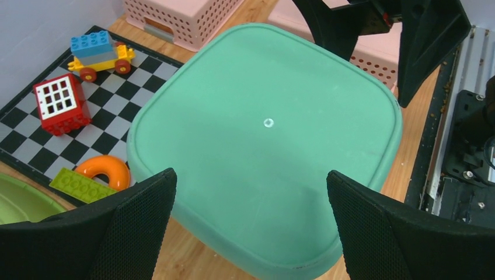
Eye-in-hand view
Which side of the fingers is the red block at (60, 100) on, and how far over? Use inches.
Left: 13.0 in

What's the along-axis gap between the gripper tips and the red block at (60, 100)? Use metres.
0.240 m

